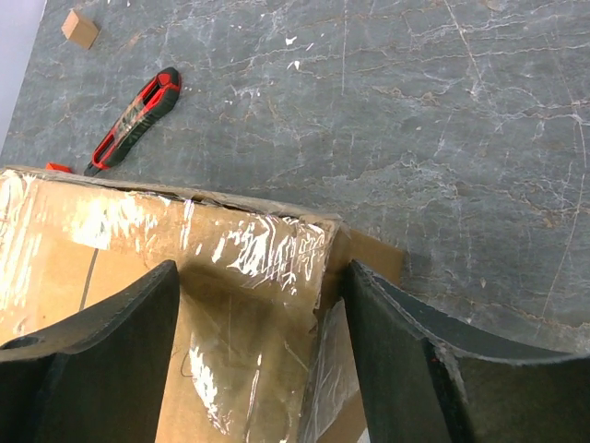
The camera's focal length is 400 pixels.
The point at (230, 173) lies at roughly fourteen inches from the camera.
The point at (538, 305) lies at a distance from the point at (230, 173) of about ten inches.
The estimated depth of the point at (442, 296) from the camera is ten inches.
